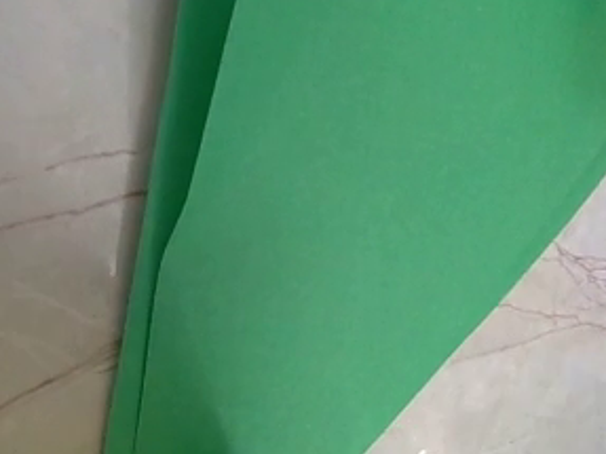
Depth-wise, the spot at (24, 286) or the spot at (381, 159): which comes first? the spot at (24, 286)
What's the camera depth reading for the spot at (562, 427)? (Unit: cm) 14.0cm
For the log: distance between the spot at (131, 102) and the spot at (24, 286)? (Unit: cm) 1.9cm
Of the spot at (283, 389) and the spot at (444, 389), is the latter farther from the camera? yes
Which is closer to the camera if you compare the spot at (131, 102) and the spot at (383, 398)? the spot at (131, 102)
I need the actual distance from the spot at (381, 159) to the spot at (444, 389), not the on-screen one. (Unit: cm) 3.9cm
